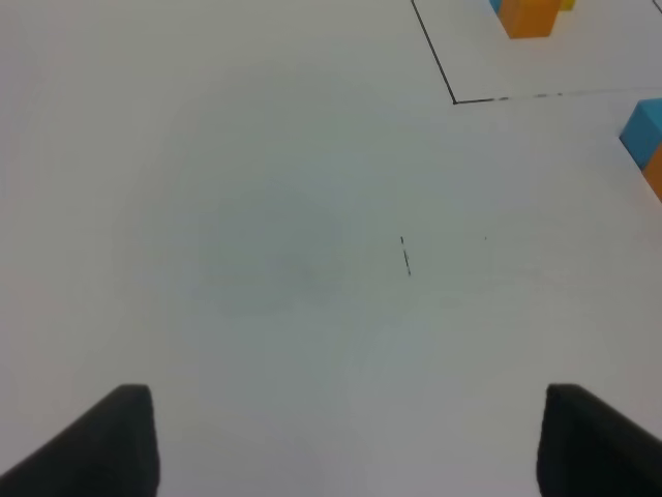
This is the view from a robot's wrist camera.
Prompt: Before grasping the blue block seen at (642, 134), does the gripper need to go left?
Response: No.

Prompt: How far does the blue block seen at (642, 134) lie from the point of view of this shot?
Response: About 48.6 cm.

